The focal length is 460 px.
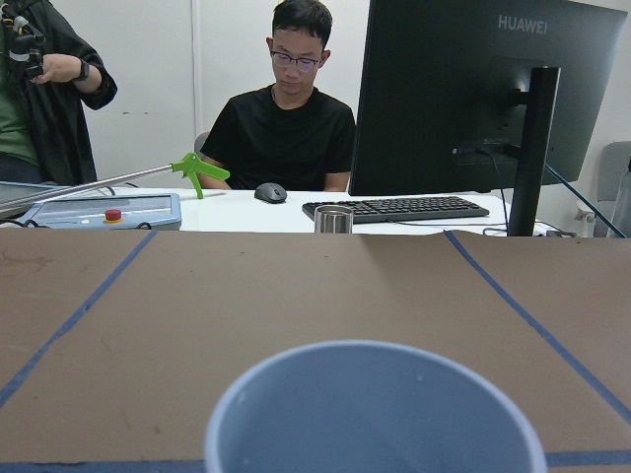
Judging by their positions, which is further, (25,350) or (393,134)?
(393,134)

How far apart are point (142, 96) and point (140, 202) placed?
5.222 feet

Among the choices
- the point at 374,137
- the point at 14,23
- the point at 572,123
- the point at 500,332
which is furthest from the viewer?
the point at 14,23

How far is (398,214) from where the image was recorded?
3.507 ft

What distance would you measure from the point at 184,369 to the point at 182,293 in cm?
12.6

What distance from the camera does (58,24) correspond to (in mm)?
1489

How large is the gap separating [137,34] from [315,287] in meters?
2.293

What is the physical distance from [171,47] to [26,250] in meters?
2.078

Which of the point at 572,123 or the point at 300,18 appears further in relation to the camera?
the point at 300,18

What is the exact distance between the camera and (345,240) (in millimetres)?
602

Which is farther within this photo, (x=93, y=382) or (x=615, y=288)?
(x=615, y=288)

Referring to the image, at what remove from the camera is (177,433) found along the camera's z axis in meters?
0.267

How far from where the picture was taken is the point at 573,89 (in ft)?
2.643

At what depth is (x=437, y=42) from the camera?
65.4 centimetres

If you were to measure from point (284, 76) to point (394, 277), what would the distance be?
109.9 centimetres

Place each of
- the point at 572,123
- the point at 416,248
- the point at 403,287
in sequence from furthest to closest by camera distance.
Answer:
the point at 572,123 > the point at 416,248 > the point at 403,287

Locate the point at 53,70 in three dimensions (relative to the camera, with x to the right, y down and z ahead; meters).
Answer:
(-0.836, -0.524, 1.446)

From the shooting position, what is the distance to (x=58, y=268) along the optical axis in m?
0.485

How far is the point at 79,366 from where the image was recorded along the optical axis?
1.063 feet

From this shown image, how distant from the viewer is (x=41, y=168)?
1.513 metres

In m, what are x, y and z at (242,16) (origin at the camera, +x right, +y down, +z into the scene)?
(-0.378, -1.108, 2.305)

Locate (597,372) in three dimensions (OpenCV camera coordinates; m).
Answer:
(0.210, 0.103, 0.340)

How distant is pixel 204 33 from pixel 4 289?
7.164ft
